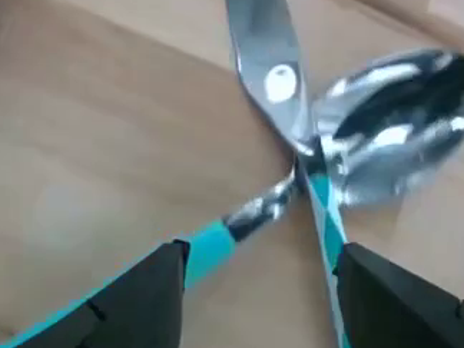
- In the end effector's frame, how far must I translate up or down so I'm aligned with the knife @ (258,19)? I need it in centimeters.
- Up by 6 cm
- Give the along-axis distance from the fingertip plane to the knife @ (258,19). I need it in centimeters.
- 5 cm
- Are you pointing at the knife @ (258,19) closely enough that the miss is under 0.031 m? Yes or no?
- No
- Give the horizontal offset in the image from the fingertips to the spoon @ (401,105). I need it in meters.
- Right by 0.04 m
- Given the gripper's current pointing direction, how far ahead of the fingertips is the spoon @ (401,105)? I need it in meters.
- 0.04 m
